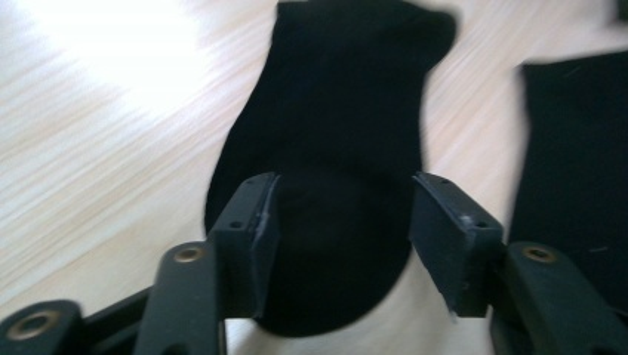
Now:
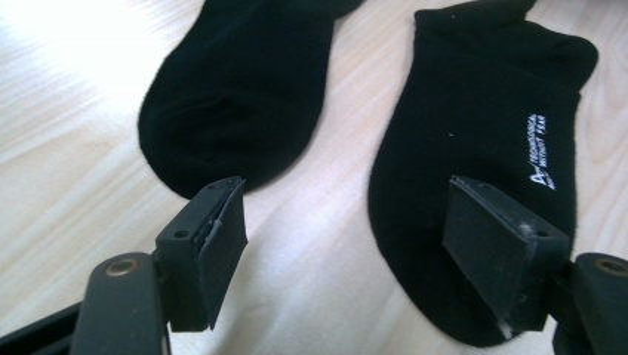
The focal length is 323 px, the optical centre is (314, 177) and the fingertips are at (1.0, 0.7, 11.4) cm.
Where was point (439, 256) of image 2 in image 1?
out of view
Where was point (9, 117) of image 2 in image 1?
[57, 208]
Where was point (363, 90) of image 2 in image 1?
[467, 173]
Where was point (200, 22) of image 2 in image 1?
[265, 80]
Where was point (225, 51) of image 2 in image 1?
[299, 120]
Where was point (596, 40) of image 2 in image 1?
out of view
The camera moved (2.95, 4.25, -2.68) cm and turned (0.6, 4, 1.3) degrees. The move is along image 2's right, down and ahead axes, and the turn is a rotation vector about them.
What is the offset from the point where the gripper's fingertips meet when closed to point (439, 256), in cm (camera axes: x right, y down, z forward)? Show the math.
In image 1: out of view, so can't triangulate
Estimated depth ≈ 12.1 cm
Right of the camera = (x − centre x) × depth / focal length = (439 − 314) × 12.1 / 323 = 4.7 cm
Down from the camera = (y − centre y) × depth / focal length = (256 − 177) × 12.1 / 323 = 3.0 cm
From the fingertips = (right, down, depth) − fingertips = (4.7, 3.0, 12.1) − (1.0, 0.7, 11.4) = (3.7, 2.3, 0.7) cm
Would closing now pinch that exact spot? no
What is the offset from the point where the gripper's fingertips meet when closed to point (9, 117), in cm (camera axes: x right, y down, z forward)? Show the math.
In image 1: (57, 208)
Lens distortion: small
With the camera's turn undone = (57, 208) rotated by (-0.6, -4, -1.3) degrees = (18, 220)
Parallax in y = 220 − 117 = 103 px
Pixels from centre = 220 − 177 = 43 px
Depth = (focal length × move down − pixels from centre × move ahead) / parallax = (323 × 4.25 − 43 × (-2.68)) / 103 = (1372.75 − (-115.24)) / 103 = 1487.99 / 103 = 14.4 cm
Right of the camera = (x − centre x) × depth / focal length = (9 − 314) × 14.4 / 323 = -13.6 cm
Down from the camera = (y − centre y) × depth / focal length = (117 − 177) × 14.4 / 323 = -2.7 cm
From the fingertips = (right, down, depth) − fingertips = (-13.6, -2.7, 14.4) − (1.0, 0.7, 11.4) = (-14.6, -3.4, 3.0) cm
Would closing now pinch that exact spot? no
